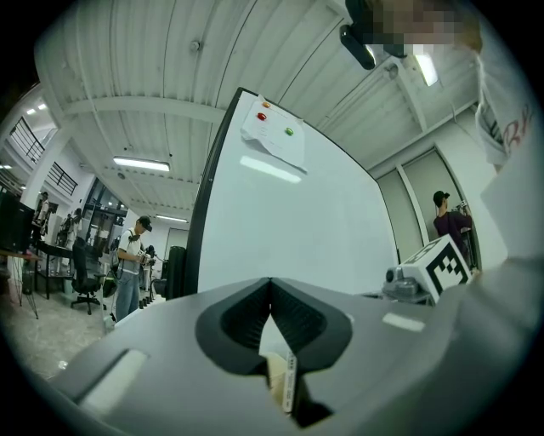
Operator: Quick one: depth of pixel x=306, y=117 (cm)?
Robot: 129.1 cm
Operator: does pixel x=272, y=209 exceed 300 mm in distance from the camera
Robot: No
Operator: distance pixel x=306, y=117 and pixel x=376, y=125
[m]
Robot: 1.010 m
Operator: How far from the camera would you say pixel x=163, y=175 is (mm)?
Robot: 2138 mm
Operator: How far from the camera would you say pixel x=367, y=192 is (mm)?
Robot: 577 mm
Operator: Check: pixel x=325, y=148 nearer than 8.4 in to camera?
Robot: No
